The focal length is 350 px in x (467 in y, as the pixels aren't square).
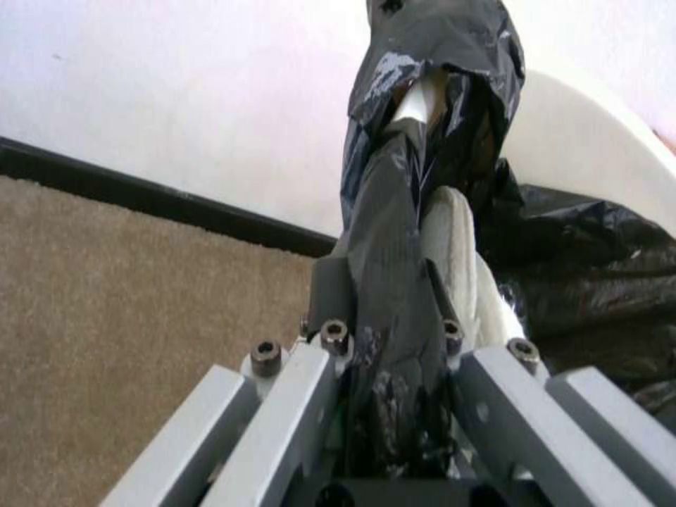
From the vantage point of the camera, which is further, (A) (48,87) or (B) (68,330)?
(B) (68,330)

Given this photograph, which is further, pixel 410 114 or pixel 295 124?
pixel 295 124

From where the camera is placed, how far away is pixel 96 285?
46.0 cm

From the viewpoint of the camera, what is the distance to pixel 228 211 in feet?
1.817

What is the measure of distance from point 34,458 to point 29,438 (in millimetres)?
18

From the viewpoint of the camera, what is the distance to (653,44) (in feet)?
1.313

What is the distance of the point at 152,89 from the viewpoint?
0.391 metres

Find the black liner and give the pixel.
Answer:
(394,331)

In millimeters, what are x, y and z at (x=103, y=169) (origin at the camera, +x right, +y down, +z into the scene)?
(-326, -89, 476)

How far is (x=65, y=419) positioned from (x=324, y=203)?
399mm

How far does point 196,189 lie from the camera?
1.707 ft

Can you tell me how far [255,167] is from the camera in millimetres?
496

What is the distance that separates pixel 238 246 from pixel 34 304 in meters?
0.272

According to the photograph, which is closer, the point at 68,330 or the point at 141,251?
the point at 68,330

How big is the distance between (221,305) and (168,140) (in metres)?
0.198

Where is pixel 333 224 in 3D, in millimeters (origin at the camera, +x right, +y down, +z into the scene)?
(-6, -39, 609)

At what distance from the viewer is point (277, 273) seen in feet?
1.998

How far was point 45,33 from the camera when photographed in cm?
33.9
